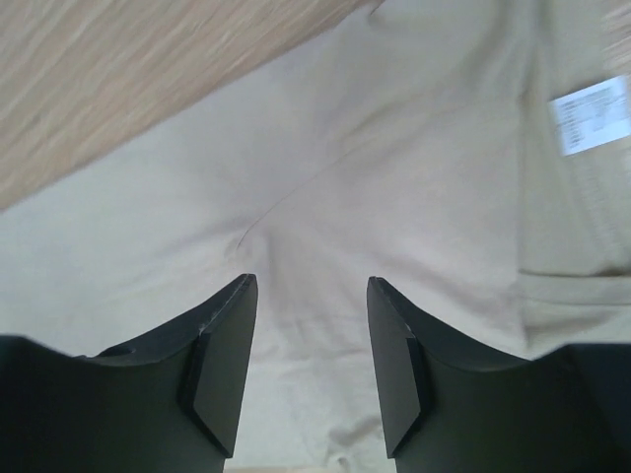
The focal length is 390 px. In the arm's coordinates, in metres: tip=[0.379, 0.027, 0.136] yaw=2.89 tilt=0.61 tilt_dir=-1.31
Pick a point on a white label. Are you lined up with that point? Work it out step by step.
White label: at (592, 126)
Where the gripper would land if lowered vertically: (372, 203)
Error right in the picture ~ 0.116 m
Error up in the picture ~ 0.054 m
Picture right, in the arm's axes = (cos(yaw), sin(yaw)) = (cos(2.89), sin(2.89)) = (-0.969, 0.249)
Picture up, in the arm's axes = (-sin(yaw), cos(yaw)) = (-0.249, -0.969)
Move = error right * picture right + error up * picture up = 0.116 * (-0.969, 0.249) + 0.054 * (-0.249, -0.969) = (-0.126, -0.023) m
Goal = tip + move = (0.379, 0.027) + (-0.126, -0.023) = (0.253, 0.004) m
Distance to move = sqrt((-0.126)**2 + (-0.023)**2) = 0.128 m
Lined up (within 0.02 m)? 0.128 >= 0.02, so no
